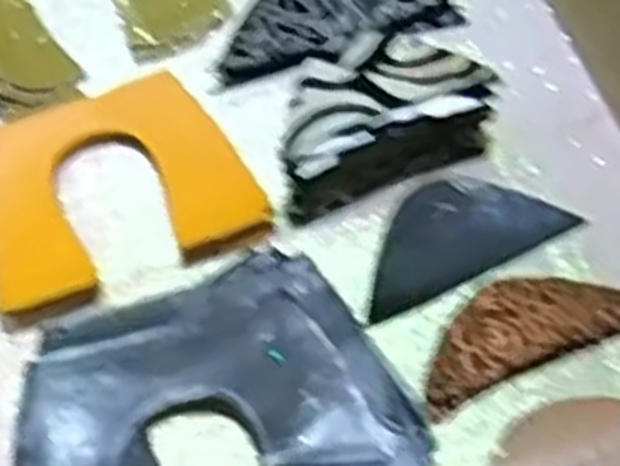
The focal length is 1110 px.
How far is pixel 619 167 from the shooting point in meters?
0.64

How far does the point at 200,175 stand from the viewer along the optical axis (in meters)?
0.64

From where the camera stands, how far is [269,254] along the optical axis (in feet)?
1.94

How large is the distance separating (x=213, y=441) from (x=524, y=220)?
0.691ft

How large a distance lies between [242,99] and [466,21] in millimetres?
148

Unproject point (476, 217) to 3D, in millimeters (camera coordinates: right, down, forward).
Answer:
(92, -9, 631)

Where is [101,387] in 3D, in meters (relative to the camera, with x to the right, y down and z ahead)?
(-0.106, 0.078, 0.560)

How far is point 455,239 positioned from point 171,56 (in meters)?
0.21

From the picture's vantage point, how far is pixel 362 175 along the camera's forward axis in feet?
2.11

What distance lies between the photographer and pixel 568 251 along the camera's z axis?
0.62 meters

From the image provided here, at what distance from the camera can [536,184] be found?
2.092ft

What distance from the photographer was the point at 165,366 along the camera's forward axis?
0.56 m

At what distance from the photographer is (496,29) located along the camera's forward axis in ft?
2.29

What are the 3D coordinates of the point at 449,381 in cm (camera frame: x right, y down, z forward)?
(7.0, 7.5, 57.3)

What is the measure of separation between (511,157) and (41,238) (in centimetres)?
27.1

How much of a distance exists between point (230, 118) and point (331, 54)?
100mm

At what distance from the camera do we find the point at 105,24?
2.357ft

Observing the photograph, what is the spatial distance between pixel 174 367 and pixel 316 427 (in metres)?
0.08
